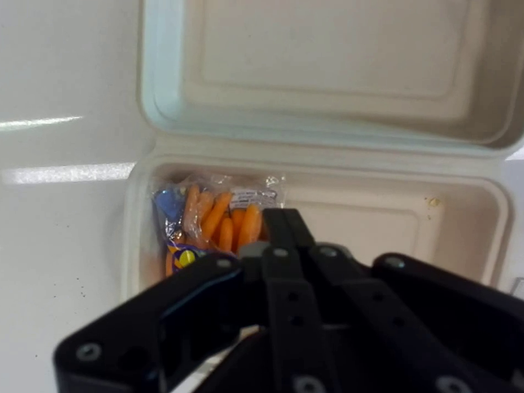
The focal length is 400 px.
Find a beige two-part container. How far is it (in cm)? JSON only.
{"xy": [367, 96], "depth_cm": 26.1}
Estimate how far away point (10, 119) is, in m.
0.29
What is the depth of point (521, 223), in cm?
28.4
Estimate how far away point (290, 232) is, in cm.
14.7
